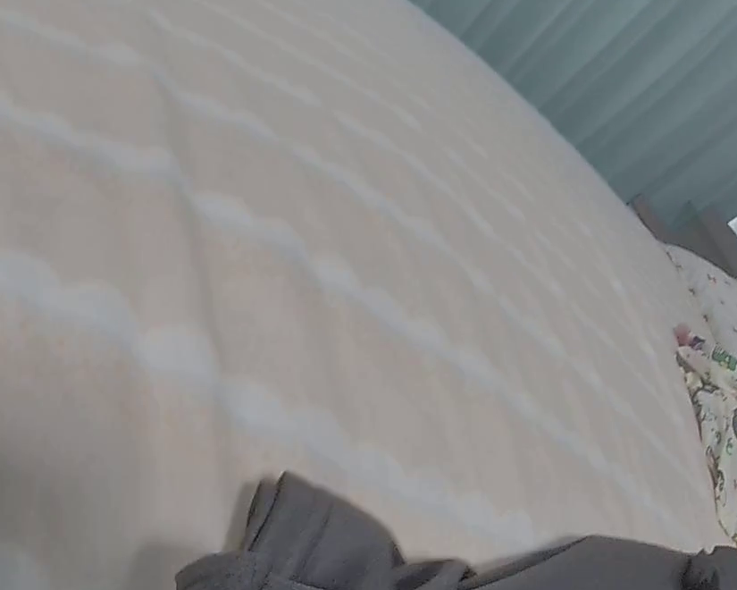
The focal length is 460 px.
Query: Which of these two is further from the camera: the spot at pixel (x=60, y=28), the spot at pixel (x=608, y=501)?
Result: the spot at pixel (x=608, y=501)
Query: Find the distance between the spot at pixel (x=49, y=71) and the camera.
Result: 172 mm
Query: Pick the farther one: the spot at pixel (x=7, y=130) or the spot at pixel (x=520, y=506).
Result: the spot at pixel (x=520, y=506)
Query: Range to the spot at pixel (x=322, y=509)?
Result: 123 mm
